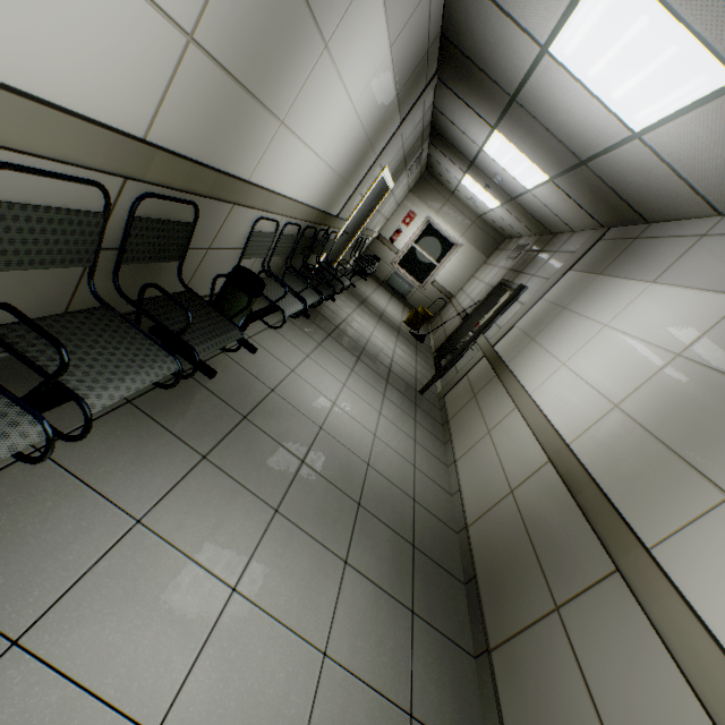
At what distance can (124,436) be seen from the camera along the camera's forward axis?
1.79m

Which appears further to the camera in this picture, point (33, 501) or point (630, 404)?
point (630, 404)

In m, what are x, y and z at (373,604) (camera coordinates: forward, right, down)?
(1.98, 0.06, 1.32)

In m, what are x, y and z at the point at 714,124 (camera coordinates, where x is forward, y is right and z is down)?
(2.32, 2.25, -1.52)

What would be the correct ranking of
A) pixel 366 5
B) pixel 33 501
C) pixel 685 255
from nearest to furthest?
pixel 33 501, pixel 366 5, pixel 685 255

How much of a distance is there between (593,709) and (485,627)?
77 cm

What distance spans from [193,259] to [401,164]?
5.43 m

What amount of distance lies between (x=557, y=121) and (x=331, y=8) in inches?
103

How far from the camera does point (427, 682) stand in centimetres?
183

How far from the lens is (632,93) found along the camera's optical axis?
2.58m

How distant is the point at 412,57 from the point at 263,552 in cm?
440

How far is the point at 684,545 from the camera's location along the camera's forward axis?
1.66 metres

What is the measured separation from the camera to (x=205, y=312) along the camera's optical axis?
88.5 inches

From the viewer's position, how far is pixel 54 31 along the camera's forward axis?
1.04m

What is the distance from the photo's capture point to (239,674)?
1353mm

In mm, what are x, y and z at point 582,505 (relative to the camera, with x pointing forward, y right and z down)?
(2201, 1338, 870)

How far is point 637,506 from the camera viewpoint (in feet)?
6.46

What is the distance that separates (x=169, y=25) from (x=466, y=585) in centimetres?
343

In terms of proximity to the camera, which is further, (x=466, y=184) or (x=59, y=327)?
(x=466, y=184)

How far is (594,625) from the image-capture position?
1755mm

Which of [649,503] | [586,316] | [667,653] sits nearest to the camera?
[667,653]

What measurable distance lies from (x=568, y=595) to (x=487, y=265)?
927 centimetres

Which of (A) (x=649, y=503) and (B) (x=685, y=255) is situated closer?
(A) (x=649, y=503)
